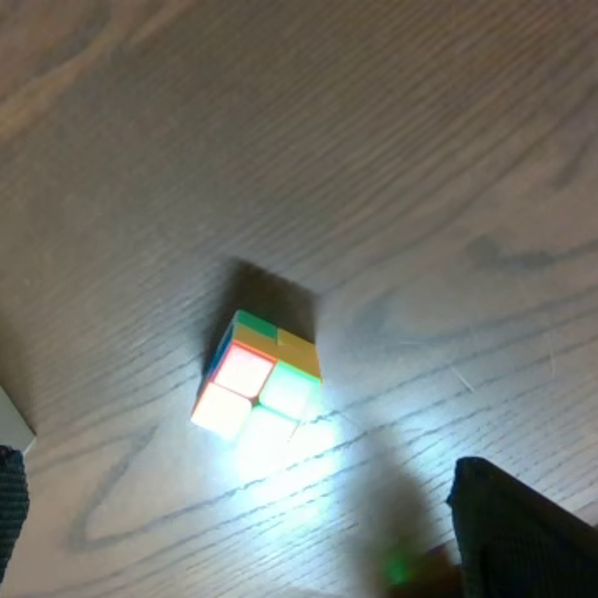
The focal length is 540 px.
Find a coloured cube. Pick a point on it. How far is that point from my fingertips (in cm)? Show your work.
Where the fingertips would meet: at (233, 494), depth: about 9.5 cm
Coloured cube: at (263, 372), depth: about 26.2 cm
Forward = object depth - fingertip depth = 26.2 - 9.5 = 16.7 cm
Right of the fingertips: about 1.4 cm
Down from the fingertips: about 0.2 cm
Distance = sqrt(forward^2 + right^2 + down^2) = sqrt(16.7^2 + 1.4^2 + 0.2^2) = 16.8 cm
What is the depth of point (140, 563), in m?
0.36
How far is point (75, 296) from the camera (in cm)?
31.2
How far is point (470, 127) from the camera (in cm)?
27.1
